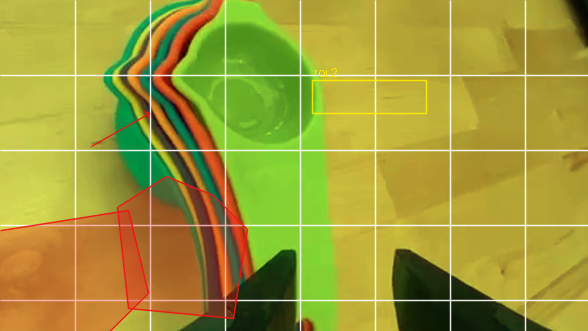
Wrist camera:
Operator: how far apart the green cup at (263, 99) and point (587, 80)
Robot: 50.2 centimeters
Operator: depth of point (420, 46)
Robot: 34.8 centimeters
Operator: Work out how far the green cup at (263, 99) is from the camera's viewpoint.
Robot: 17.8 centimeters
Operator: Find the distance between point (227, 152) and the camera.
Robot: 15.2 centimeters
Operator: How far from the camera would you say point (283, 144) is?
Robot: 16.4 centimeters
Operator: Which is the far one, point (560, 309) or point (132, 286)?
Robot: Point (560, 309)
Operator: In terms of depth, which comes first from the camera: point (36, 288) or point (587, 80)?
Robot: Point (36, 288)
